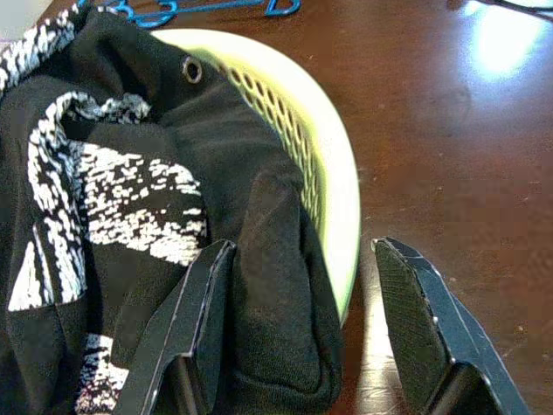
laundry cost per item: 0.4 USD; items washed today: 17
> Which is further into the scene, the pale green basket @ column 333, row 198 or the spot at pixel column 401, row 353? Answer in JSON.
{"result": "pale green basket @ column 333, row 198"}
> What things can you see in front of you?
I can see a basket, black and white clothing, a blue plastic item at the top edge, a dark wooden surface and my gripper's fingers.
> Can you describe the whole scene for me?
A pale yellow-green basket with a perforated side sits on a shiny dark brown wooden surface, with black and white fabric piled in it. Part of a blue plastic item shows at the top edge, and light reflects off the wood at the upper right. My two dark gripper fingers reach in from the bottom, one over the fabric and one over the wood.
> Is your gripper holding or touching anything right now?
My fingers are open and not gripping anything, though the left one is over the black fabric and may be touching it.
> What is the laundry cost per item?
0.4 USD
